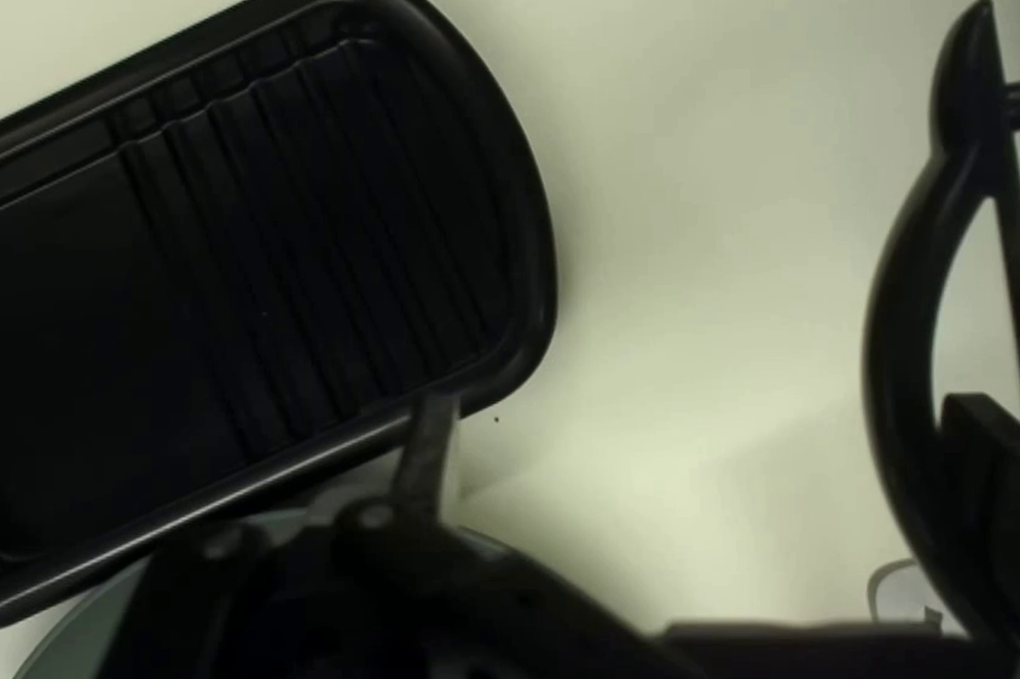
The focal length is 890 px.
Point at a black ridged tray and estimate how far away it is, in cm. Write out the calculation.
Location: (169, 238)
Edges: (70, 87), (258, 496)
Apparent span = sqrt((258 - 70)**2 + (496 - 87)**2) = 450 px
Real span ~ 15.0 cm
Distance from the camera = focal length * real span / apparent span = 890 * 15.0 / 450 = 29.7 cm
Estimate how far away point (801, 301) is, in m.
0.300
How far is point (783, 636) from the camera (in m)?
0.097
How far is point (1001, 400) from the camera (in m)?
0.293
